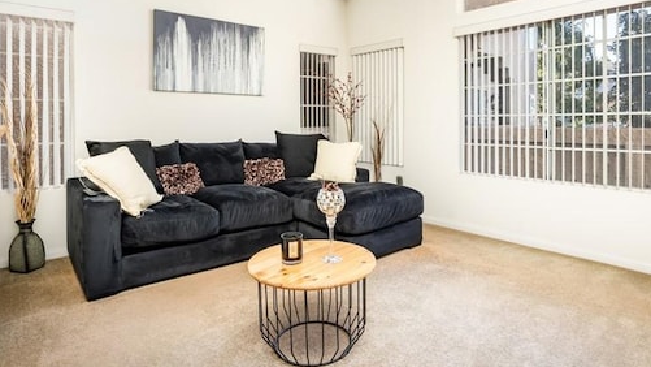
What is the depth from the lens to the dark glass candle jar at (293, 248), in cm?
211.5
